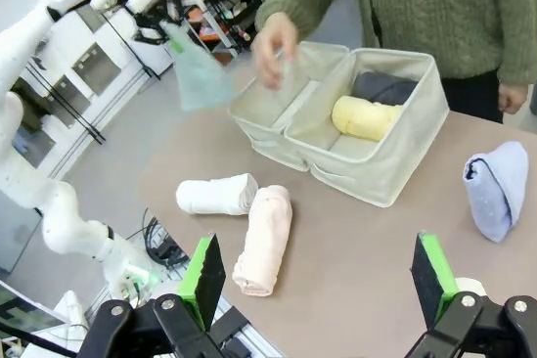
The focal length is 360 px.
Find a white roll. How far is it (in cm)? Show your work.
Location: (229, 197)
Opposite edges: (215, 180), (219, 213)
Span in the image = sqrt((219 - 215)**2 + (213 - 180)**2) = 33 px
Actual span ~ 7.7 cm
Distance = focal length * actual span / span in the image = 360 * 7.7 / 33 = 84.0 cm
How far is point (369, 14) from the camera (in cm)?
77.2
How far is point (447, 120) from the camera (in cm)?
72.3
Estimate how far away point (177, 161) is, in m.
1.08
